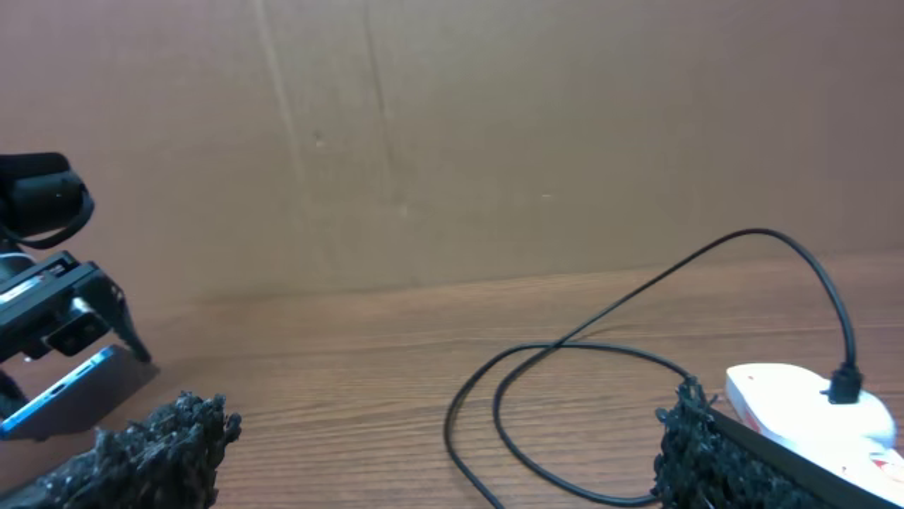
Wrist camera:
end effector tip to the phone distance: 349 millimetres
